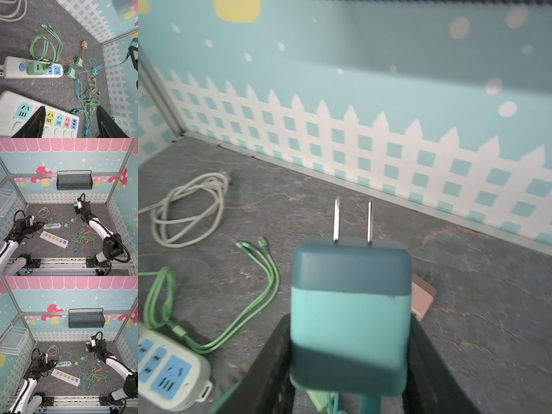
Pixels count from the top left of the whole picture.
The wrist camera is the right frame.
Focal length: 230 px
whats closer to the camera the teal plug at 351,315 or the surface at 169,29
Answer in JSON.
Answer: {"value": "teal plug at 351,315"}
What is the distance between the teal plug at 351,315 and the surface at 169,29, measured point to point (cm)? Answer in JSON.
Answer: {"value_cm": 67.1}
From the camera's point of view, is the surface at 440,106 or the surface at 469,189 farther away? Answer in JSON.
Answer: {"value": "surface at 469,189"}
Measure the straight-line distance from the surface at 550,325 to the surface at 328,242. (in cm) Answer in JSON.
Answer: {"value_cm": 40.7}
How far is the surface at 514,239 beyond the surface at 328,242 as seen from the camera (cm)? Answer in JSON.
Answer: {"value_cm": 34.0}
Can you tell how far the surface at 235,320 is from the camera (cm)? Answer in JSON.
Answer: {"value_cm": 34.2}
Give me the depth of the surface at 550,325. (in cm) Answer in JSON.
Answer: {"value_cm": 32.6}
Say how far the surface at 469,189 is from the surface at 440,106. (in cm) Answer in JSON.
Answer: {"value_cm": 15.9}
